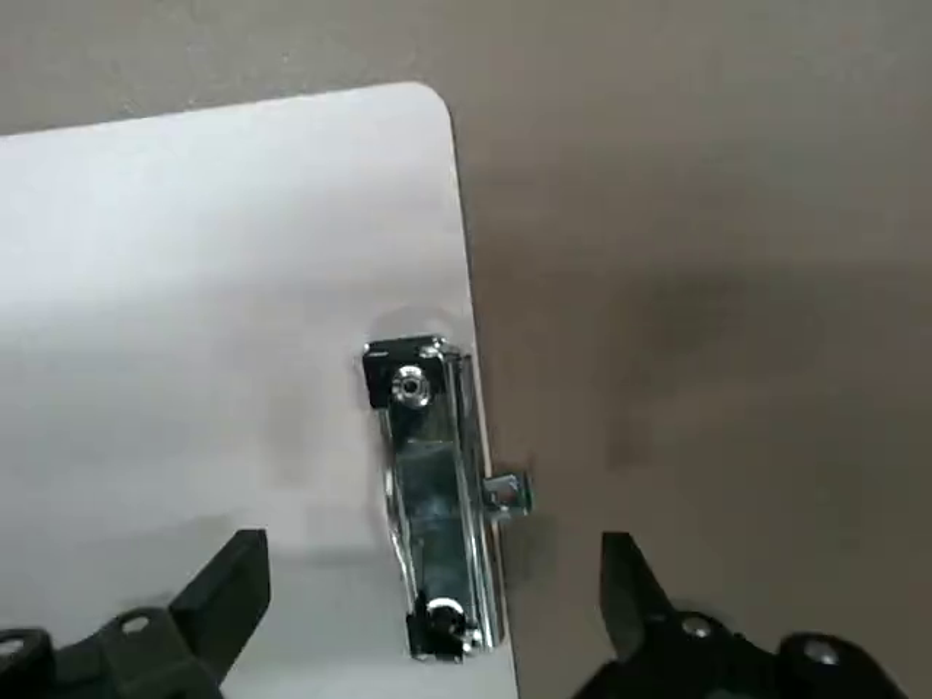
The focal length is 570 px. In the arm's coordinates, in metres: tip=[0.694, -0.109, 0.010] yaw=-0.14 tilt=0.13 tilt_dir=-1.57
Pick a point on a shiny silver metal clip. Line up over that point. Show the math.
Shiny silver metal clip: at (433, 495)
Spot straight below the gripper: (438, 537)
Offset right in the picture ≈ -0.002 m
Offset up in the picture ≈ 0.013 m
Picture right, in the arm's axes = (cos(yaw), sin(yaw)) = (cos(-0.14), sin(-0.14)) = (0.990, -0.140)
Picture up, in the arm's axes = (-sin(yaw), cos(yaw)) = (0.140, 0.990)
Move = offset right * picture right + offset up * picture up = -0.002 * (0.990, -0.140) + 0.013 * (0.140, 0.990) = (0.000, 0.013) m
New position = tip + move = (0.694, -0.109) + (0.000, 0.013) = (0.694, -0.096) m
Distance to move = sqrt(0.000^2 + 0.013^2) = 0.013 m
Lined up to begin with (within 0.02 m)? 0.013 < 0.02, so yes
